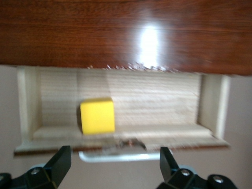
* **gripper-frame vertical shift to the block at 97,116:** Up 0.7 inches.
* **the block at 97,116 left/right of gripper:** Left.
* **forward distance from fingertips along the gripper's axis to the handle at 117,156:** 3.5 inches.
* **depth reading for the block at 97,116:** 9.3 inches.
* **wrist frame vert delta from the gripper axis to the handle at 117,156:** Down 2.2 inches.
